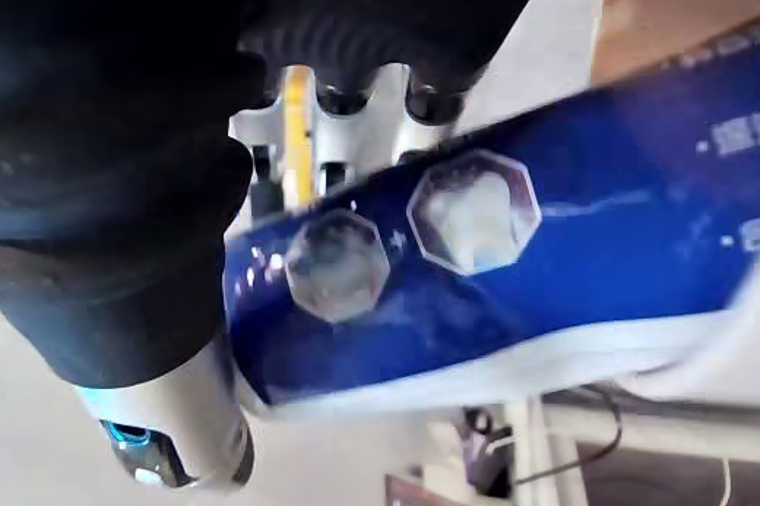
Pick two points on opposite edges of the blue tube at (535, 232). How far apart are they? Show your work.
Actual size ≈ 4.5 cm
Edge pixels: (494, 124), (572, 328)
Size in the image = √((572 - 494)² + (328 - 124)²) = 218 px
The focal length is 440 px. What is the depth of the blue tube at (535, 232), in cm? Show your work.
Depth = focal length · actual size / size in the image = 440 · 4.5 / 218 = 9.1 cm
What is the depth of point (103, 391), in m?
0.080
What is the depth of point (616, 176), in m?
0.082
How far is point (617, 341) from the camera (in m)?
0.084
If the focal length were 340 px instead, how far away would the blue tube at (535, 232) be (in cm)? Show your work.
Depth = focal length · actual size / size in the image = 340 · 4.5 / 218 = 7.0 cm
